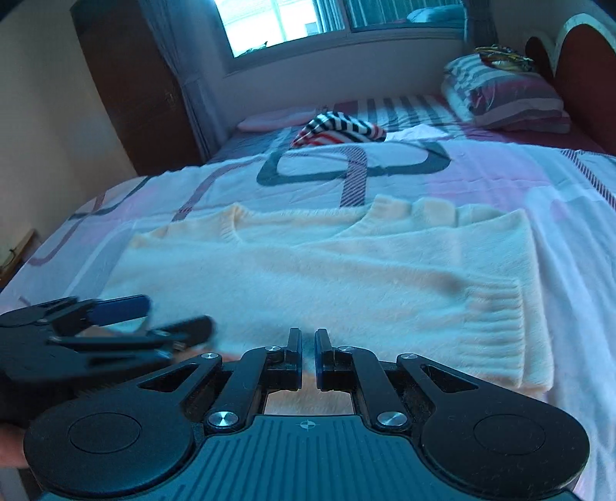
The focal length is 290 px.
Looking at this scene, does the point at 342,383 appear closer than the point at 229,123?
Yes

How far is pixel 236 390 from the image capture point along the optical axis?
0.068 meters

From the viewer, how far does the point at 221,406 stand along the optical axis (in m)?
0.060

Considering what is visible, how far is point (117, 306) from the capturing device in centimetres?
18.5

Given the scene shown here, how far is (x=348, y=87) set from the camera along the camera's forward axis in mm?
1532

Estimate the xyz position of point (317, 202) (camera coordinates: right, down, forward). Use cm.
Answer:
(0.9, -6.7, 29.7)

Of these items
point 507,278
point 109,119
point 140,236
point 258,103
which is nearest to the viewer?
point 507,278

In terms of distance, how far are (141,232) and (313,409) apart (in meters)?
0.354

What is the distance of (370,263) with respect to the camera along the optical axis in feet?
0.690

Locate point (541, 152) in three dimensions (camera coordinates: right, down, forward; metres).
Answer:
(0.324, -0.159, 0.278)

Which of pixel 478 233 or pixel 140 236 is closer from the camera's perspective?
pixel 478 233

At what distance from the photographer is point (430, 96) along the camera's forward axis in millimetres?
1390

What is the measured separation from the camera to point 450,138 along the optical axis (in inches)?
33.38

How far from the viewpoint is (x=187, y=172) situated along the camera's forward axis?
0.483 meters

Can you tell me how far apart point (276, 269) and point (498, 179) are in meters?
0.252

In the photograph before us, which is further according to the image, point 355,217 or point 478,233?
point 355,217

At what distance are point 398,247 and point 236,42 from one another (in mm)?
2157

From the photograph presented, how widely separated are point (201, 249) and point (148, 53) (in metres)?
2.181

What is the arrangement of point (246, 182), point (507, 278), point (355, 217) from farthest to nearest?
point (246, 182)
point (355, 217)
point (507, 278)

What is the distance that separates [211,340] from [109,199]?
520 mm

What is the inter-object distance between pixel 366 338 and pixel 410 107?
150.3 cm

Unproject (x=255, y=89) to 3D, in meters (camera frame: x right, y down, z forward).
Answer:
(-0.354, -1.175, 1.634)

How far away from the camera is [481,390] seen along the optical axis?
6.1 centimetres
